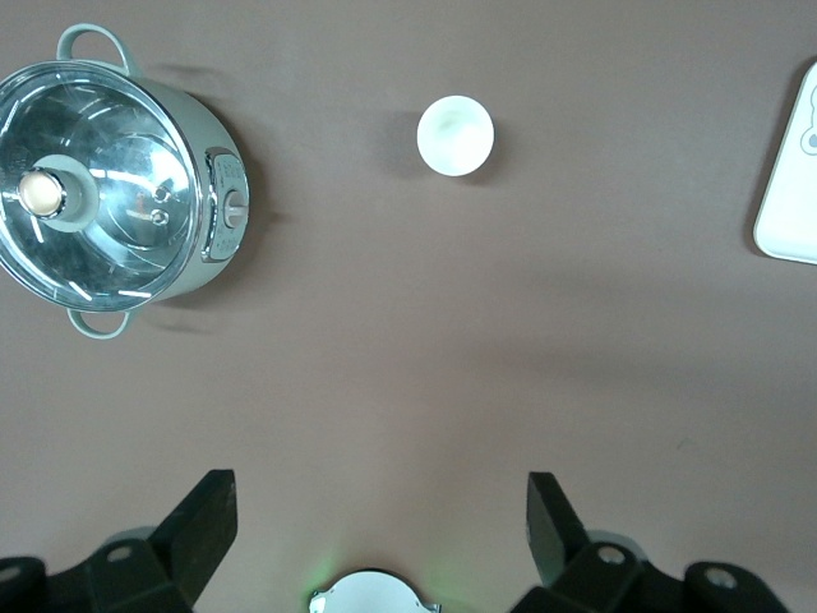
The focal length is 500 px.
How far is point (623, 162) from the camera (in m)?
0.568
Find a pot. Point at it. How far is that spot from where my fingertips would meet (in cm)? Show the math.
Where the fingertips would meet: at (381, 499), depth: about 16.4 cm
Pot: at (125, 192), depth: about 52.9 cm
Forward = object depth - fingertip depth = 52.9 - 16.4 = 36.5 cm
Right of the fingertips: about -29.9 cm
Down from the fingertips: about -19.1 cm
Distance = sqrt(forward^2 + right^2 + down^2) = sqrt(36.5^2 + (-29.9)^2 + (-19.1)^2) = 50.9 cm
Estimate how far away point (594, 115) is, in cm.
56.0
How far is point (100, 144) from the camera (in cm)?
53.7
